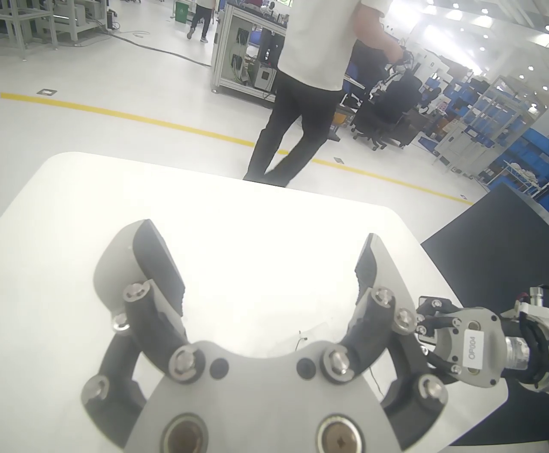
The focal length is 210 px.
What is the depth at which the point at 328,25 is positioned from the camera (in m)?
0.881

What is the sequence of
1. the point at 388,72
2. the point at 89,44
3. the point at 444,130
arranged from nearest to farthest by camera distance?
the point at 89,44 < the point at 388,72 < the point at 444,130

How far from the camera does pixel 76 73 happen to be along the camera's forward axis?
1.912 meters

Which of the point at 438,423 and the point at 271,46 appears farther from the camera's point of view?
the point at 271,46

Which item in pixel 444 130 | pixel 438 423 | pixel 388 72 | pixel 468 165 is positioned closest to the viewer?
pixel 438 423

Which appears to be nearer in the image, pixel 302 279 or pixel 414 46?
pixel 302 279

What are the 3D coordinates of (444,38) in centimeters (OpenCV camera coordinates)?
(401.8, -425.9, 408.1)

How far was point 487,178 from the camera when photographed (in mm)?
4626

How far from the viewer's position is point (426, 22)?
392.8 centimetres

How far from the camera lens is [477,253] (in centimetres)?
68.5

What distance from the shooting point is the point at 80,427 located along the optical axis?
0.186 m

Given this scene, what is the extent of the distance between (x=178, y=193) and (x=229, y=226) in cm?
13.6

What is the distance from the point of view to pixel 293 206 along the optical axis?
557mm

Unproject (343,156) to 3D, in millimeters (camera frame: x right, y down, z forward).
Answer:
(1048, -953, 2770)

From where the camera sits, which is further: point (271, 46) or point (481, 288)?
point (271, 46)

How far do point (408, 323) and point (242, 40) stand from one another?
10.777ft

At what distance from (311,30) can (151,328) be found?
4.313 ft

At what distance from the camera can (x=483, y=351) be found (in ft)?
0.581

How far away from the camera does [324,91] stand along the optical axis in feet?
3.504

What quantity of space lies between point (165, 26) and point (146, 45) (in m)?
1.875

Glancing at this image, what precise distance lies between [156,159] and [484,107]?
6824 millimetres

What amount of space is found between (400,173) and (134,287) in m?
3.846

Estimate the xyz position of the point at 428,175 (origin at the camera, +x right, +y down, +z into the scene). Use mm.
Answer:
(2978, -932, 3646)
